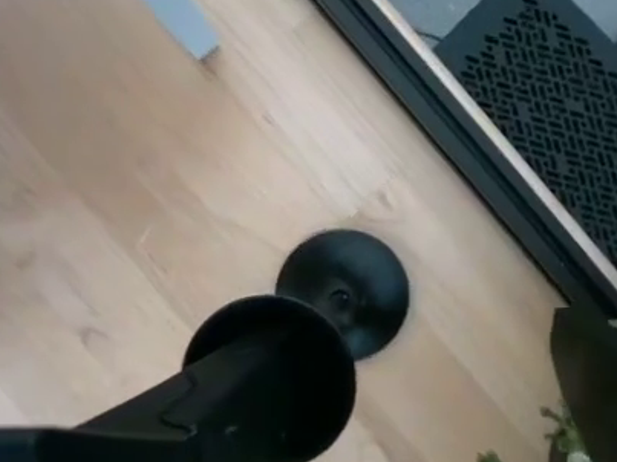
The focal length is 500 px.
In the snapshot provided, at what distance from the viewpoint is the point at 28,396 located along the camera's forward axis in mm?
256

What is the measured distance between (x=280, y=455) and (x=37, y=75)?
234mm

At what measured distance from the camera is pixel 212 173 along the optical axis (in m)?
0.25

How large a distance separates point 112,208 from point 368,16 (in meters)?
0.16

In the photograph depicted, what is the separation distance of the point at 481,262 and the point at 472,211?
26 millimetres

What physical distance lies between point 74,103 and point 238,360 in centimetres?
21.6

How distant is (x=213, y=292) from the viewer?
0.25 meters

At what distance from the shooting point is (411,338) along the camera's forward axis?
0.811 feet

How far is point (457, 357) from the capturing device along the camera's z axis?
0.806 ft

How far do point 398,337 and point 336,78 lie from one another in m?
0.13

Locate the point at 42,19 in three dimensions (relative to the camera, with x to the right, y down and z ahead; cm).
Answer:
(-12.4, -10.0, 25.6)

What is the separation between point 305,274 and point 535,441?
149 mm

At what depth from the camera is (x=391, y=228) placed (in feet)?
0.81

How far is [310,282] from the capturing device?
0.25 meters

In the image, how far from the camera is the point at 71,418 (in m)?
0.26

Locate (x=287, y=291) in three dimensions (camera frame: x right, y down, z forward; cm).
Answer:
(-0.9, 3.0, 24.7)

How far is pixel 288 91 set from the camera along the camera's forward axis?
0.25 meters

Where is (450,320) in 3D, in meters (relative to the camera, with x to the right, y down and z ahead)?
(0.073, 0.046, 0.246)
